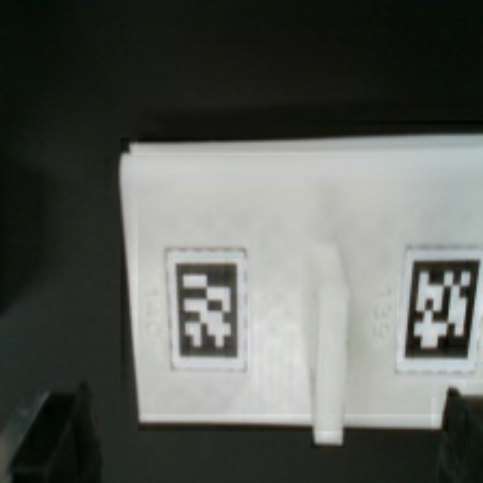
[request] Check whether the square tag @ 208,290 measures more than 10 mm from side to side. Reply YES or NO.
[reply] YES
[request] Quick one: depth of the square tag @ 208,290?
[reply] Looking through the camera, the square tag @ 208,290 is about 110 mm away.
